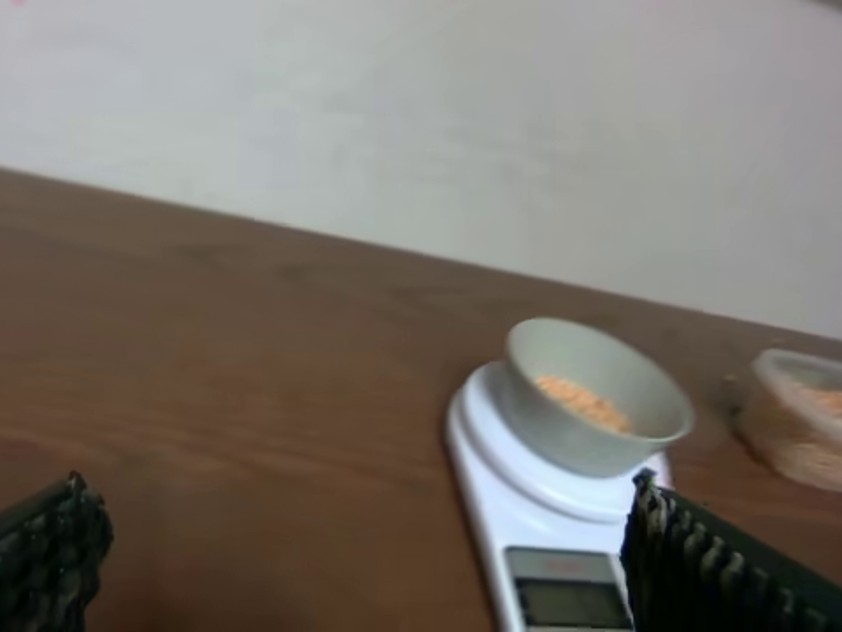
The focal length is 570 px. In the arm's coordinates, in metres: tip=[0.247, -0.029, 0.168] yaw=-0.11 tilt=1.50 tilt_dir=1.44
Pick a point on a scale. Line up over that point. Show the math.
Scale: pixel (551, 511)
Spot straight below the gripper: below the picture
Offset right in the picture ≈ 0.152 m
Offset up in the picture ≈ 0.164 m
Picture right, in the arm's axes = (cos(yaw), sin(yaw)) = (cos(-0.11), sin(-0.11)) = (0.994, -0.110)
Picture up, in the arm's axes = (-sin(yaw), cos(yaw)) = (0.110, 0.994)
Move = offset right × picture right + offset up × picture up = 0.152 × (0.994, -0.110) + 0.164 × (0.110, 0.994) = (0.169, 0.146) m
Target = tip + move = (0.247, -0.029) + (0.169, 0.146) = (0.416, 0.117) m
Length of the move = √(0.169² + 0.146²) = 0.223 m
Lined up before the move (within 0.02 m)? 0.223 ≥ 0.02, so no
